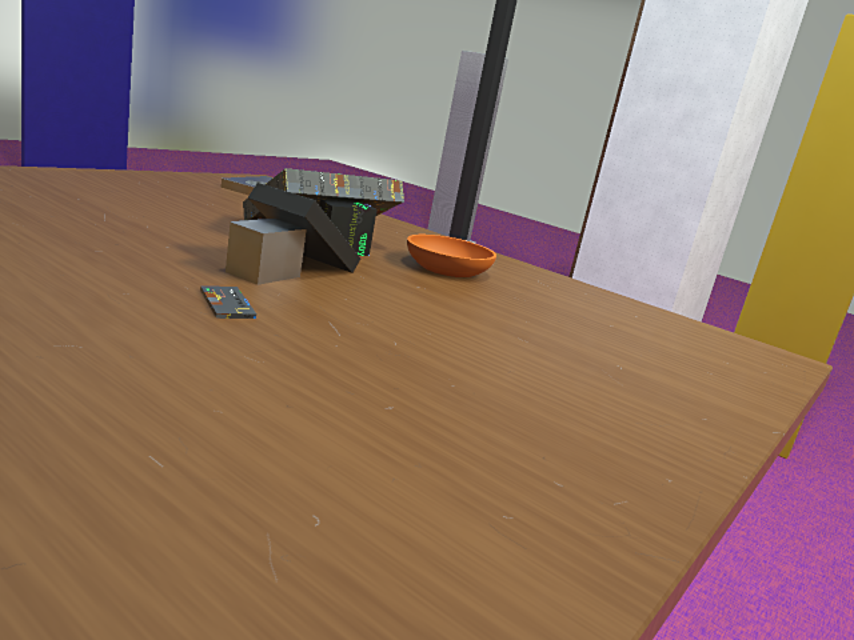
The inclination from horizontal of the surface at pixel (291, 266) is 90°.
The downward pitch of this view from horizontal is 18°.
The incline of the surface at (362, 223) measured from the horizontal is 90°.
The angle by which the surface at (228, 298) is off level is 0°.
